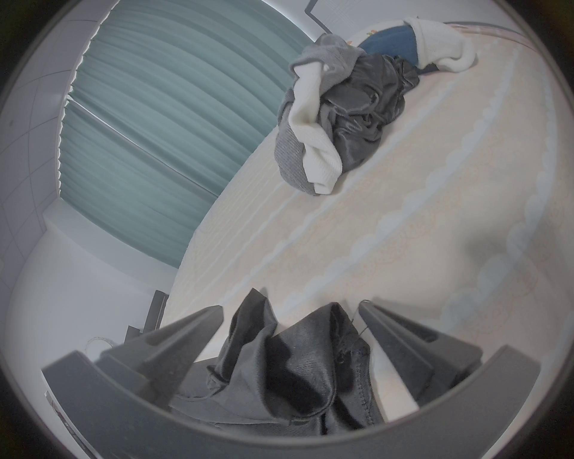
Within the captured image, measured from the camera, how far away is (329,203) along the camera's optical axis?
177 mm

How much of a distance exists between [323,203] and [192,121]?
5.015ft

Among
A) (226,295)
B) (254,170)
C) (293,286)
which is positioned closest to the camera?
(293,286)

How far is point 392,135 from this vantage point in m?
0.148

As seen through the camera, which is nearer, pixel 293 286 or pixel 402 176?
pixel 402 176

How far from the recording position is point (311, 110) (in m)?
0.145

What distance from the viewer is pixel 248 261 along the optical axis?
25.6cm

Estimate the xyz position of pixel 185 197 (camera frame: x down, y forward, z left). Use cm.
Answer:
(-35.0, 149.9, 110.3)

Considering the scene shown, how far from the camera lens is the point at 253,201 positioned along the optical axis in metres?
0.396

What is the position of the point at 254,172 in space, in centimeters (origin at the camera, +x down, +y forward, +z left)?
(-22.6, 59.1, 12.9)

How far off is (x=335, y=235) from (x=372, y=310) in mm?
85

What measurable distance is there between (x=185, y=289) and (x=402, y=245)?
2.400ft

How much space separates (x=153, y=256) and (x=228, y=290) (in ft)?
8.694

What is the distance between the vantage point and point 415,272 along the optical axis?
0.082 meters

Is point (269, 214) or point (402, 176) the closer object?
point (402, 176)

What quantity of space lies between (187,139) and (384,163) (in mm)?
1607

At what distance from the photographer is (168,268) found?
2.092 m

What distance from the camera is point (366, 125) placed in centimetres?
13.9

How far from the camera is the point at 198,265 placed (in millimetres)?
567

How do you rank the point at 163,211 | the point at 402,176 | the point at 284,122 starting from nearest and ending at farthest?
1. the point at 402,176
2. the point at 284,122
3. the point at 163,211

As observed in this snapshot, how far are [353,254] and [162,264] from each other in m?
2.852

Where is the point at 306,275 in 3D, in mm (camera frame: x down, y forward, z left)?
(46, 152, -20)

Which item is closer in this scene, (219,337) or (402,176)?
(402,176)
